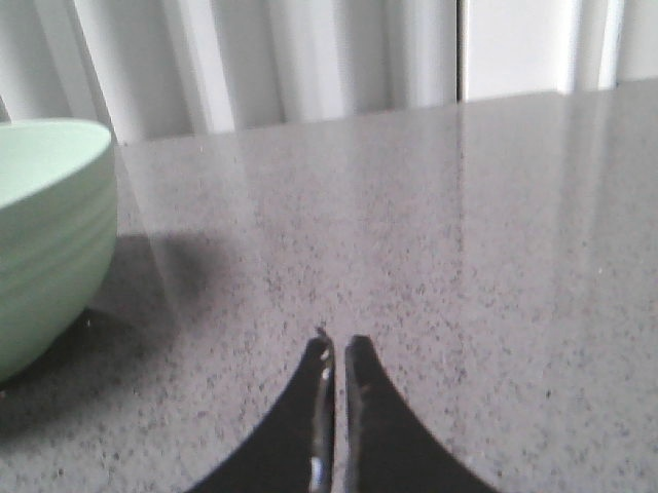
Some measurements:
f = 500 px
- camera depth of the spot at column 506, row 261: 12 in
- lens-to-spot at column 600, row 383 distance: 8 in
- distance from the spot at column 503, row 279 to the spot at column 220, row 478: 9 in
